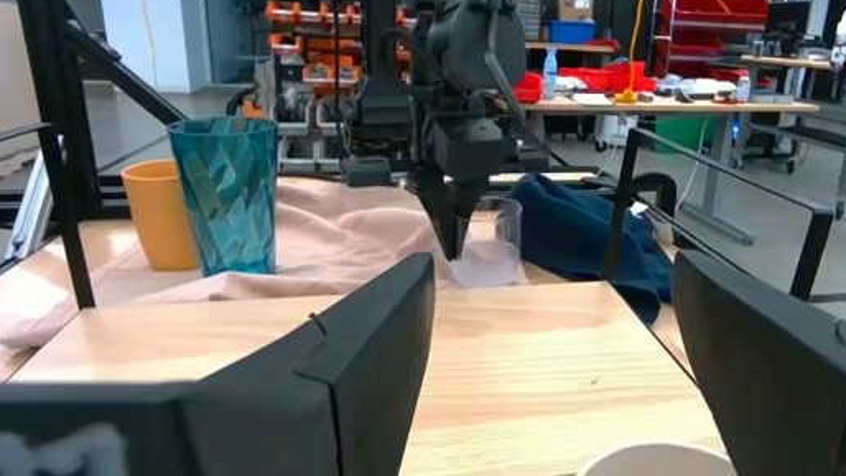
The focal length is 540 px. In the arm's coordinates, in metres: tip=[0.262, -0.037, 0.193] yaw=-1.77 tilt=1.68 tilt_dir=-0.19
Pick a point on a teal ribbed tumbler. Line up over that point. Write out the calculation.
Teal ribbed tumbler: pixel (226, 155)
Going straight down, the gripper lands: below the picture
Gap right in the picture: about -0.242 m
Gap up in the picture: about 0.338 m
Picture right, in the arm's axes = (cos(yaw), sin(yaw)) = (cos(-1.77), sin(-1.77)) = (-0.198, -0.980)
Picture up, in the arm's axes = (-sin(yaw), cos(yaw)) = (0.980, -0.198)
Move = gap right * picture right + gap up * picture up = -0.242 * (-0.198, -0.980) + 0.338 * (0.980, -0.198) = (0.379, 0.170) m
New position = tip + move = (0.262, -0.037) + (0.379, 0.170) = (0.641, 0.133) m
Length of the move = sqrt(0.379^2 + 0.170^2) = 0.415 m
Lined up to begin with (within 0.02 m)? 0.415 >= 0.02, so no
